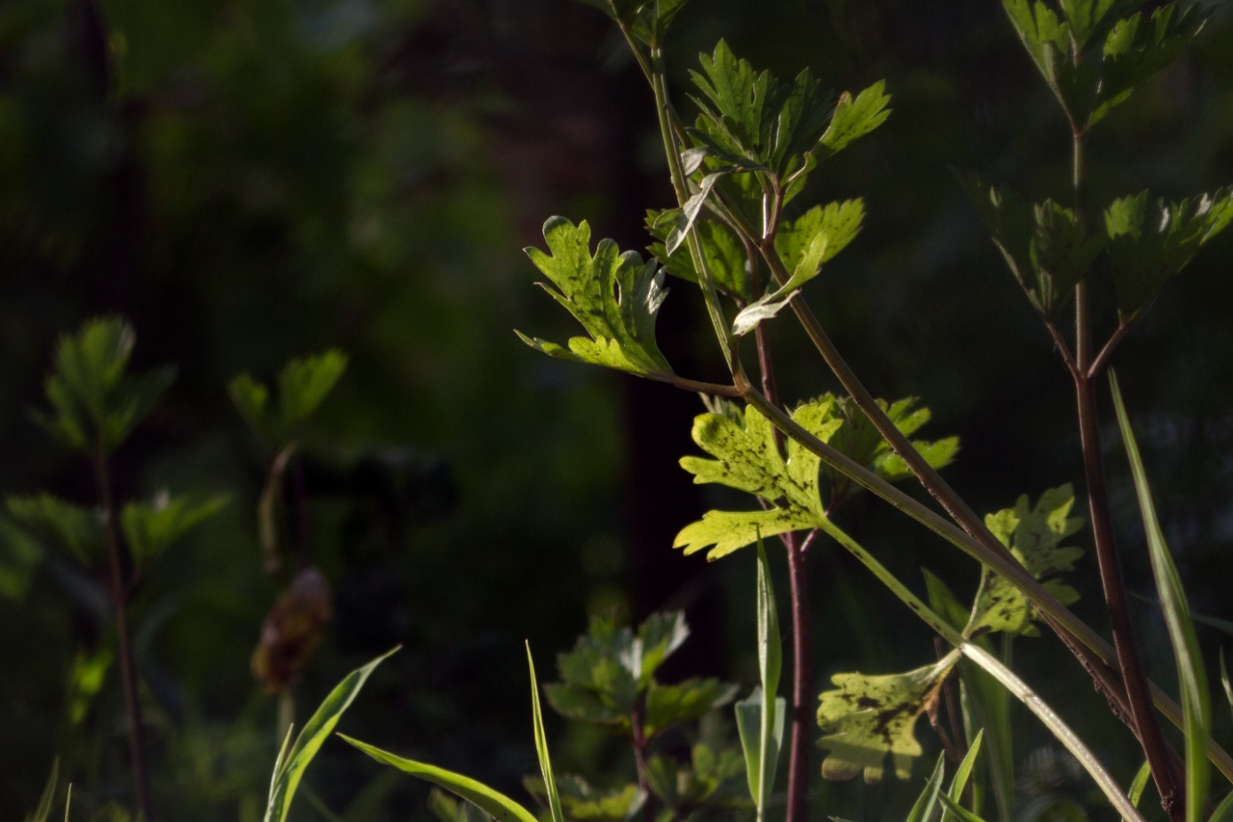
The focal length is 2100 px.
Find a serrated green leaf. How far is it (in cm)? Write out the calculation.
Pixel: (631, 678)
Opposite edges: (557, 674), (731, 687)
Size in pixels = √((731 - 557)² + (687 - 674)²) = 174 px
Actual size ≈ 6.0 cm
Depth = focal length × actual size / size in pixels = 2100 × 6.0 / 174 = 72.4 cm
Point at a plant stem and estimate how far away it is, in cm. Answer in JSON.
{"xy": [798, 667], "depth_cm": 68.2}
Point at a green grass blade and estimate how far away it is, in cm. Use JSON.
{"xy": [1183, 665], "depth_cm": 53.7}
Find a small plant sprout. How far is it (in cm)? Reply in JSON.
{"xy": [137, 527], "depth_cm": 81.8}
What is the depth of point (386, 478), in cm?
100.3
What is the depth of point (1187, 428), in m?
1.14
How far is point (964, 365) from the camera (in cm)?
114.7
